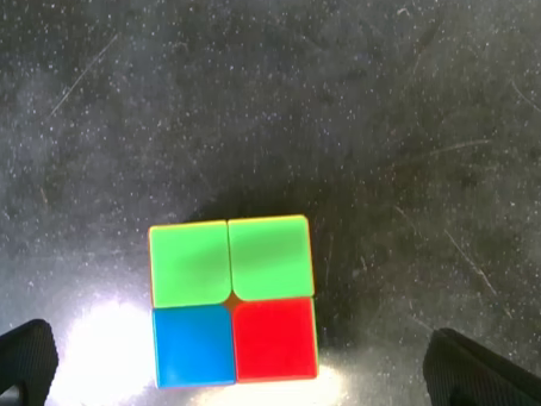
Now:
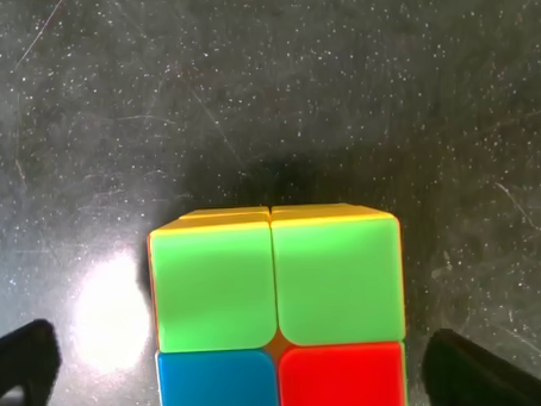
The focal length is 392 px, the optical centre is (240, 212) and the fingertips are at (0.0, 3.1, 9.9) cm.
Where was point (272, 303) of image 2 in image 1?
[228, 273]
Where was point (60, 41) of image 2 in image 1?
[80, 102]
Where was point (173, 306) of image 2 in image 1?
[164, 275]
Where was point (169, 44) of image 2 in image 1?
[161, 106]
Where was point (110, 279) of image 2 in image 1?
[110, 280]
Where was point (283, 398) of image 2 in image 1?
[235, 337]
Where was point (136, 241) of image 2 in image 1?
[132, 250]
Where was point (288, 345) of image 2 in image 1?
[239, 301]
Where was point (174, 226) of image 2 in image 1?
[165, 225]
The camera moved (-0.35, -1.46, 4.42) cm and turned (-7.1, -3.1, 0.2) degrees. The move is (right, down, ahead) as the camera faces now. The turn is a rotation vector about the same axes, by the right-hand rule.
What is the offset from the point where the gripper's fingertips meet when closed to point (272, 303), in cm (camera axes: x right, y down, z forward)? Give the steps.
Same point in image 1: (228, 273)
Lens distortion: small
Corrected for the turn = (228, 273) rotated by (7.1, 3.1, -0.2) degrees = (249, 224)
Disparity in y = 224 - 303 = -79 px
Pixels from centre = 224 - 212 = 12 px
Depth = (focal length * move down - pixels from centre * move ahead) / disparity = (392 * (-1.46) - 12 * 4.42) / (-79) = (-572.32 - 53.04) / (-79) = -625.36 / (-79) = 7.9 cm
Right of the camera = (x - centre x) * depth / focal length = (272 - 240) * 7.9 / 392 = 0.6 cm
Down from the camera = (y - centre y) * depth / focal length = (303 - 212) * 7.9 / 392 = 1.8 cm
From the fingertips = (right, down, depth) - fingertips = (0.6, 1.8, 7.9) - (0.0, 3.1, 9.9) = (0.6, -1.3, -2.0) cm
Between the fingers? no
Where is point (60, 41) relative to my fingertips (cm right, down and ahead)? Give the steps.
Same point in image 1: (80, 102)
Lens distortion: small
Corrected for the turn = (80, 102) rotated by (7.1, 3.1, -0.2) degrees = (97, 51)
Disparity in x = 97 - 60 = 37 px
Pixels from centre = 97 - 240 = -143 px
Depth = (focal length * move right - pixels from centre * move ahead) / disparity = (392 * (-0.35) - (-143) * 4.42) / 37 = (-137.2 - (-632.06)) / 37 = 494.86 / 37 = 13.4 cm
Right of the camera = (x - centre x) * depth / focal length = (60 - 240) * 13.4 / 392 = -6.2 cm
Down from the camera = (y - centre y) * depth / focal length = (41 - 212) * 13.4 / 392 = -5.8 cm
From the fingertips = (right, down, depth) - fingertips = (-6.2, -5.8, 13.4) - (0.0, 3.1, 9.9) = (-6.2, -8.9, 3.5) cm
Between the fingers? no
